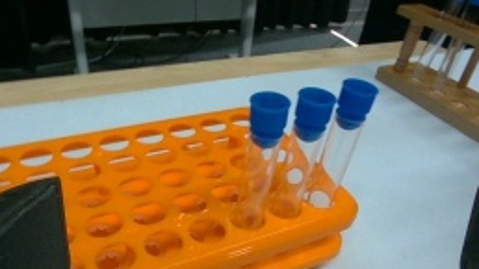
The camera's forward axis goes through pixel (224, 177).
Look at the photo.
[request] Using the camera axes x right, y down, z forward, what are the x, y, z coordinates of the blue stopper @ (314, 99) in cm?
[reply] 3.7, -3.3, 16.7
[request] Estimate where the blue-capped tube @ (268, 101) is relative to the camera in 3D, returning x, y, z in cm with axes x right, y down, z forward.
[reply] 1.8, -3.2, 16.5
